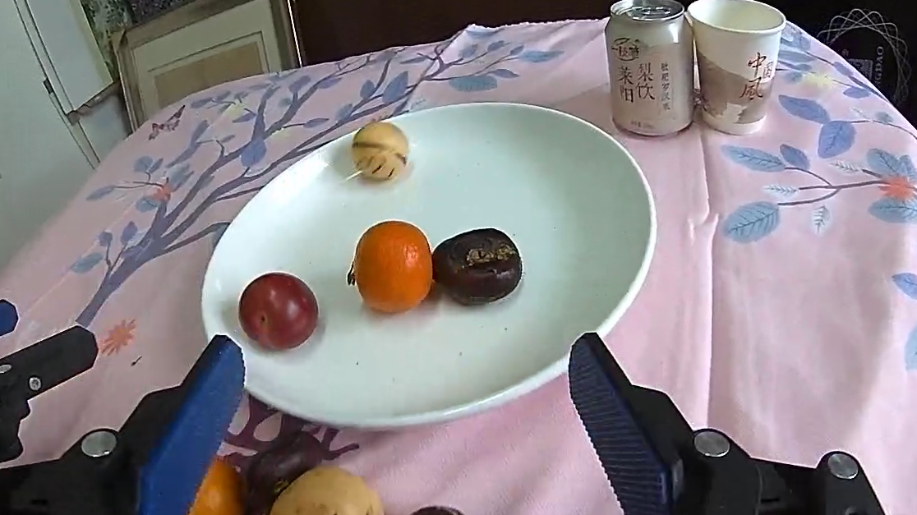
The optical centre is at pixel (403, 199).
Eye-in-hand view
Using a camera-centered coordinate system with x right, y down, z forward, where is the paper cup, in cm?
[20.4, -11.0, 25.4]

